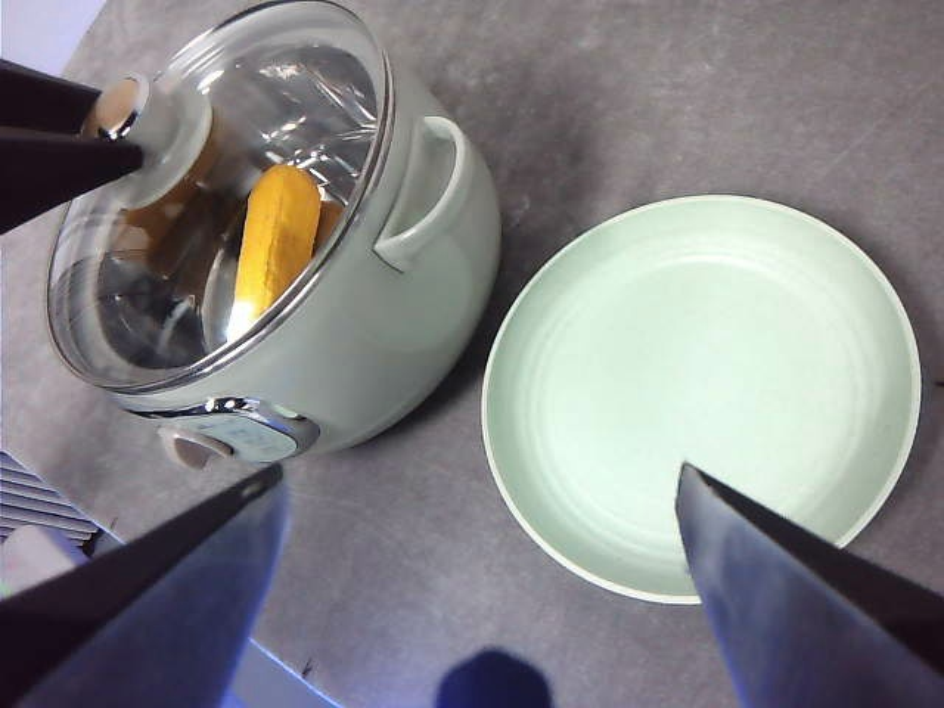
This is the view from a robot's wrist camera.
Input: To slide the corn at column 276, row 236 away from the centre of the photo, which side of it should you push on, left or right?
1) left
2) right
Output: 2)
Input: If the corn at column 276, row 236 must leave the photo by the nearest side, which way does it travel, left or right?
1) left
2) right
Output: 1)
